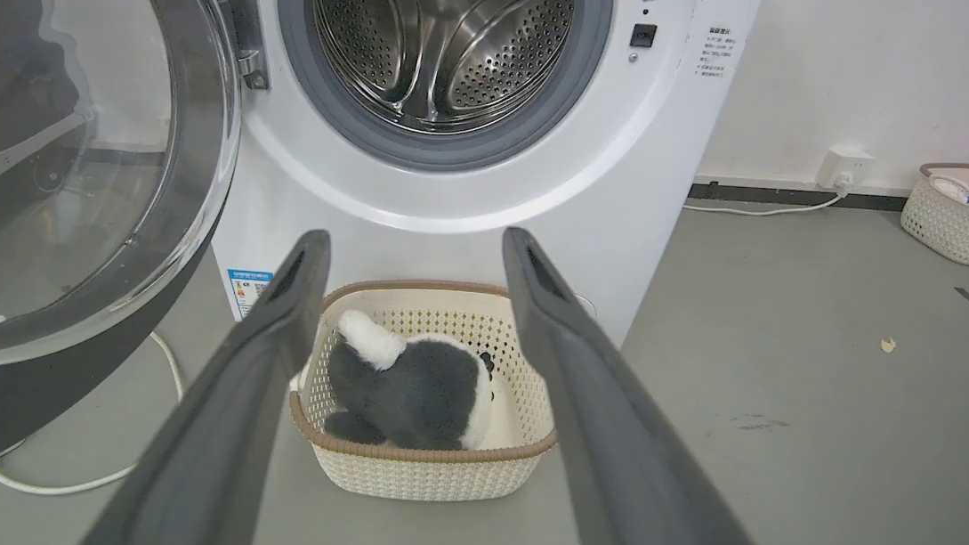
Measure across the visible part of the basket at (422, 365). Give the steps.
Physical size: about 25.7 cm
Endpoints: (422, 281), (422, 500)
Size in the image = 500 - 281 = 219 px
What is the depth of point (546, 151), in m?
0.510
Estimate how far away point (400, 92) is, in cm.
85.1
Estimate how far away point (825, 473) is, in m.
0.541
